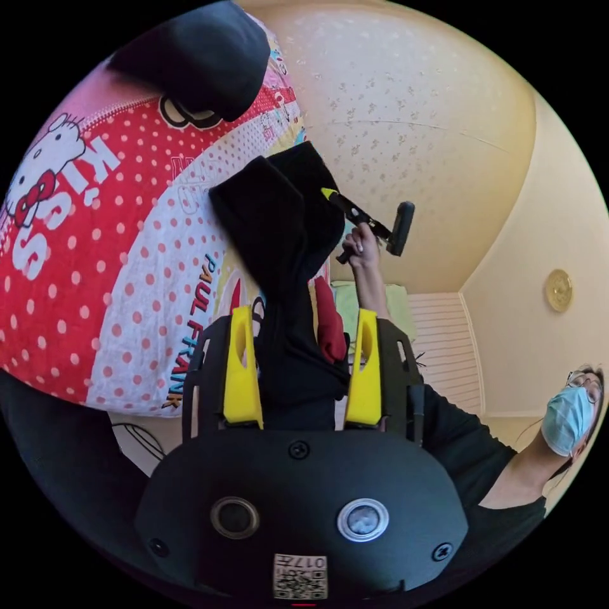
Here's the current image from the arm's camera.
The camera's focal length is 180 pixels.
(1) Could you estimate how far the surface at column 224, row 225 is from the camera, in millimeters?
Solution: 284 millimeters
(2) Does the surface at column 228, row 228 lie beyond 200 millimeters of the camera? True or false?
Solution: True
